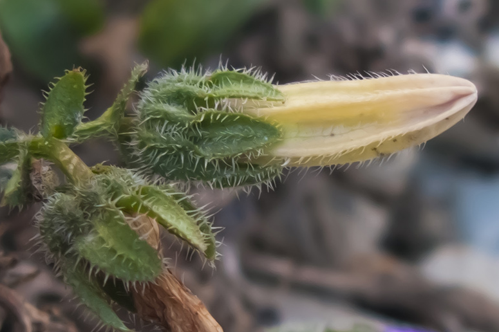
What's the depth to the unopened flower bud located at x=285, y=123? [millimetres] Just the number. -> 90
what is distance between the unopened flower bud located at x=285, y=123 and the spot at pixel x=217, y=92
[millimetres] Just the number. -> 7
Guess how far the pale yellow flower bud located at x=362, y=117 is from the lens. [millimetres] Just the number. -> 90
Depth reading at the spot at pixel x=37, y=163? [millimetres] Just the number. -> 87
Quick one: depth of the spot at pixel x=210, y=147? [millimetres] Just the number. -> 90
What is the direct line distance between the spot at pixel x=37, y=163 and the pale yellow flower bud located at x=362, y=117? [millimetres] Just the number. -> 31
